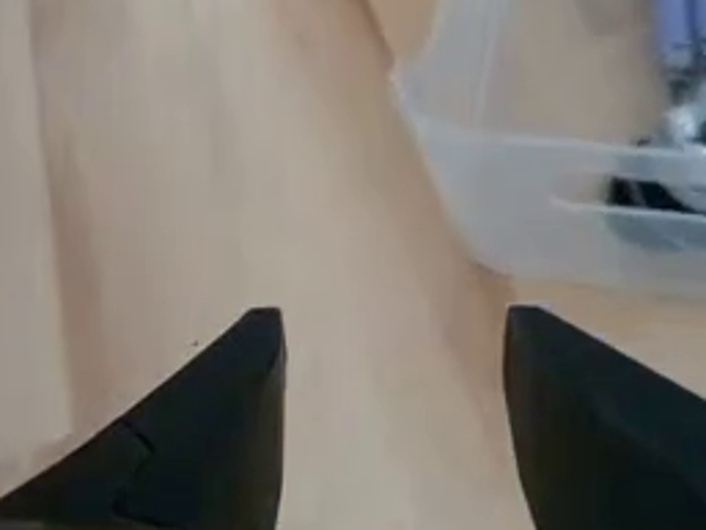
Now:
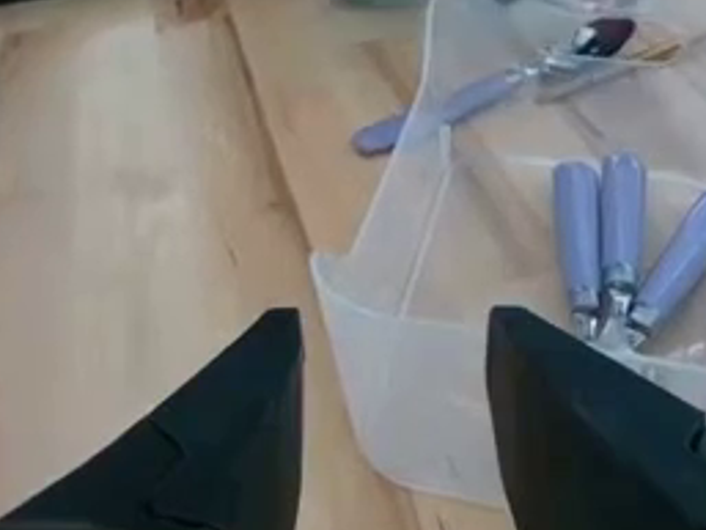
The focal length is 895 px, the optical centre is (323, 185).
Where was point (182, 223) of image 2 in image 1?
[242, 12]
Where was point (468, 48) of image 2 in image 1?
out of view
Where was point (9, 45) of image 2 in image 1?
out of view
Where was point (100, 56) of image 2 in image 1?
out of view
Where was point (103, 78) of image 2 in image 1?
out of view
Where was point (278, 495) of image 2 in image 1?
on the gripper
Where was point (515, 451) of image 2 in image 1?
on the gripper
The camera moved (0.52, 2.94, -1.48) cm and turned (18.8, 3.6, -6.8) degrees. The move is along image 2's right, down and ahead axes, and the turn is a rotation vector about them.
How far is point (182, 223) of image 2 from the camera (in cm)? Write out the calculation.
Match in image 1: (242, 12)
Lens distortion: small
Without the rotation = (242, 12) rotated by (-18.8, -3.6, 6.8) degrees = (189, 296)
Disparity in y = 296 - 223 = 73 px
Pixels from centre = 296 - 185 = 111 px
Depth = (focal length * move down - pixels from centre * move ahead) / disparity = (895 * 2.94 - 111 * (-1.48)) / 73 = (2631.3 - (-164.28)) / 73 = 2795.58 / 73 = 38.3 cm
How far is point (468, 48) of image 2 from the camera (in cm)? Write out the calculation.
Match in image 1: out of view, so can't triangulate
Depth by eye: about 47.9 cm
